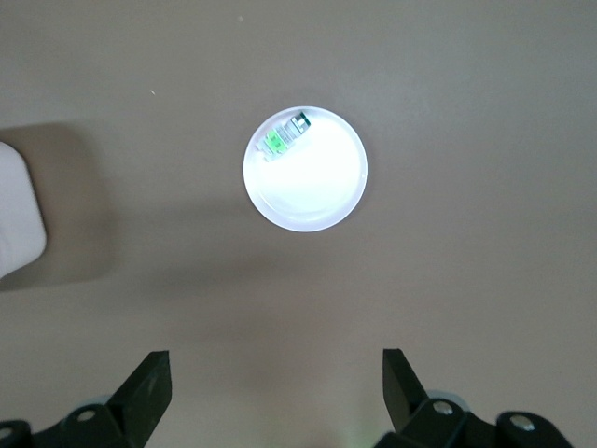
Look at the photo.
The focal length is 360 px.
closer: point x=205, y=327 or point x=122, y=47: Point x=122, y=47
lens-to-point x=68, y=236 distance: 58.5 cm
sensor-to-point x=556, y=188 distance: 54.3 cm
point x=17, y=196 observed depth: 51.7 cm
